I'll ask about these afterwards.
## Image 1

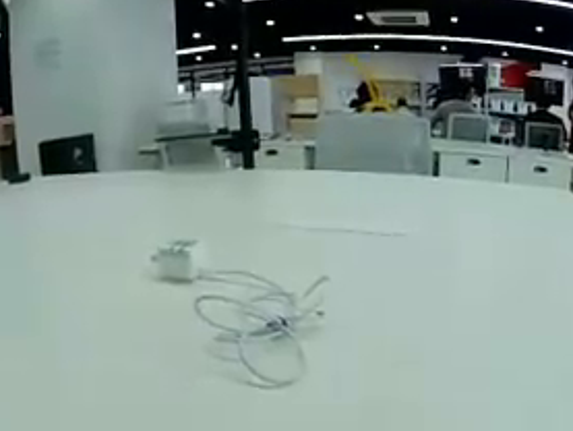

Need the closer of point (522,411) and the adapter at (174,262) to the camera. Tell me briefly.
Going with point (522,411).

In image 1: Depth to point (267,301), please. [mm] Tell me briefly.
Estimated at 388 millimeters.

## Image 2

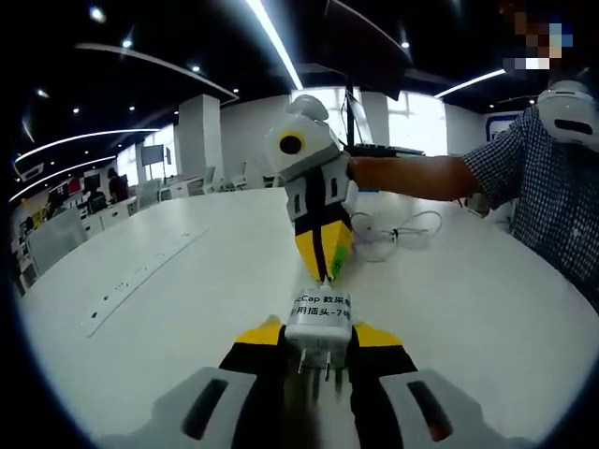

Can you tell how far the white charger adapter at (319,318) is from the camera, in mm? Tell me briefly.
About 92 millimeters from the camera.

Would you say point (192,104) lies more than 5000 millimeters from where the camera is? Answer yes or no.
no

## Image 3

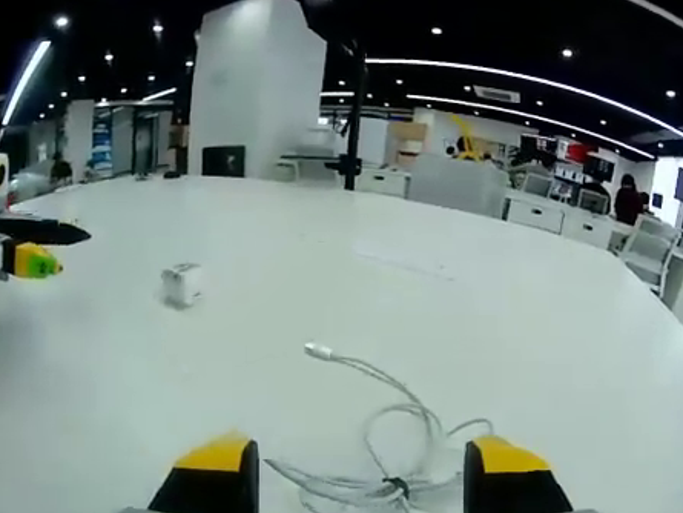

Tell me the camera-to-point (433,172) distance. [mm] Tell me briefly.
Depth: 1447 millimeters.

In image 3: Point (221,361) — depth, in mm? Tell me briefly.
I'd say 235 millimeters.

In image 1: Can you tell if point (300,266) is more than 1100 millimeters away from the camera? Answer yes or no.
no

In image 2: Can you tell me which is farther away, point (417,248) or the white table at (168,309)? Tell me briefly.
Looks like point (417,248).

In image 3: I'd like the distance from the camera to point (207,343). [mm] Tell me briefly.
Its depth is about 256 millimeters.

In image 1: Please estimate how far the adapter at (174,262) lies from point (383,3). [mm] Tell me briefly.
The distance is about 6073 millimeters.

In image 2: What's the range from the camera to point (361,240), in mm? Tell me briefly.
Roughly 278 millimeters from the viewpoint.

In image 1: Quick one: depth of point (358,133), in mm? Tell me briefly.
I'd say 1652 millimeters.

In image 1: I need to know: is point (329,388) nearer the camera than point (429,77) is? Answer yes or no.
yes

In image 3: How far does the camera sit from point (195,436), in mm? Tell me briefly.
Around 162 millimeters.

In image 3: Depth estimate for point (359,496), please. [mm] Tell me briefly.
136 millimeters, roughly.

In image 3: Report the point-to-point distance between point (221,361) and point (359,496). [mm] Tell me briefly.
The distance is about 150 millimeters.

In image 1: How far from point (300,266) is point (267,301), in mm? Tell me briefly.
That's roughly 98 millimeters.

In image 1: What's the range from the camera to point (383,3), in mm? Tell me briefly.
Depth: 5485 millimeters.

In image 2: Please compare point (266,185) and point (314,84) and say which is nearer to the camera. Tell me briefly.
Point (266,185) is the nearer one.

